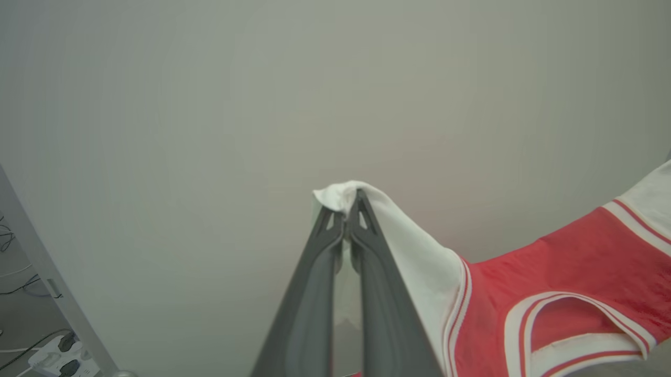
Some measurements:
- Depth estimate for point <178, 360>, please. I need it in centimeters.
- 44.1 centimeters
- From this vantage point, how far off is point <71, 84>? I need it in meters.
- 0.303 meters
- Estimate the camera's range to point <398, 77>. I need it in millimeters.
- 364 millimeters
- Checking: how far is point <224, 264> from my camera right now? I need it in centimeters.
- 39.7 centimeters
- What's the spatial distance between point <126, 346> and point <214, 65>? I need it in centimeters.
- 49.5 centimeters
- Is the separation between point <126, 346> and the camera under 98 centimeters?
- yes
